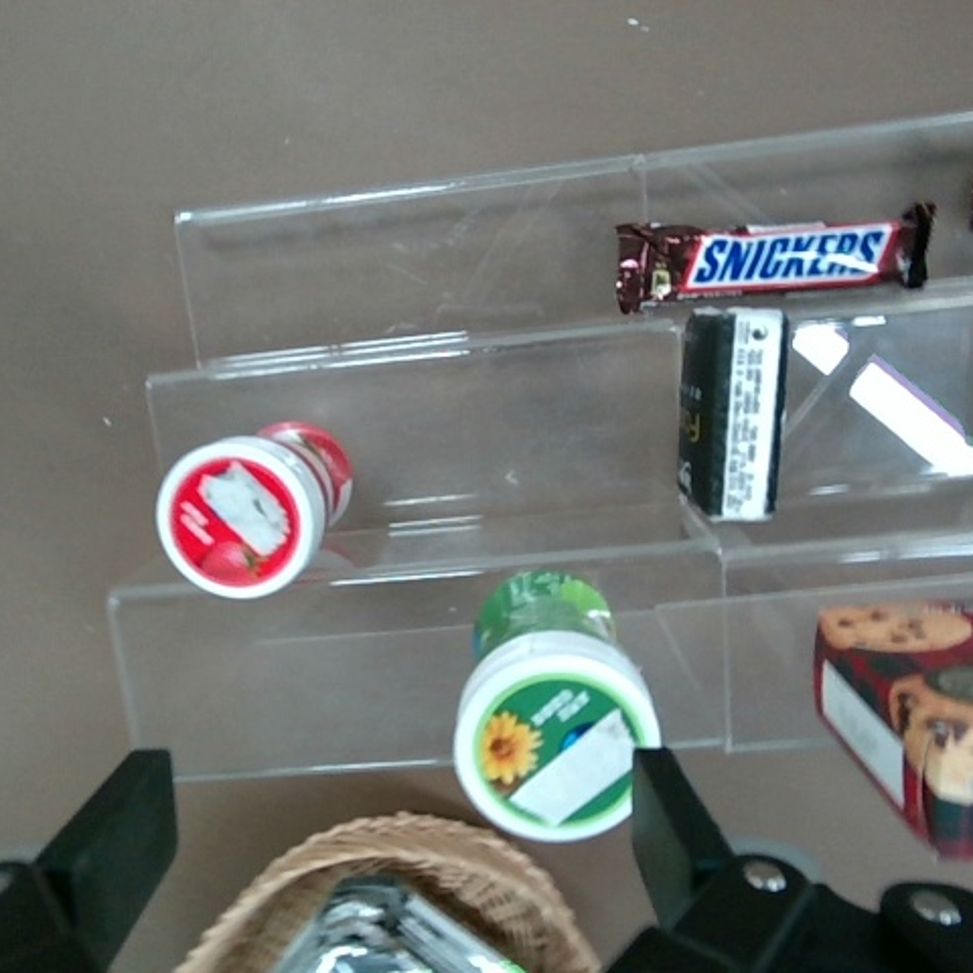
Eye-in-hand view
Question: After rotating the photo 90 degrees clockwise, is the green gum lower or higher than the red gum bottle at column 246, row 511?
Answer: Lower.

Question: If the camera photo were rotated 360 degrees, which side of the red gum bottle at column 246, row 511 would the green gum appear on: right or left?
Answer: Right.

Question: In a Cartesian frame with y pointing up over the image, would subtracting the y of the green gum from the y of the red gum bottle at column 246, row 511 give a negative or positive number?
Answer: Positive.

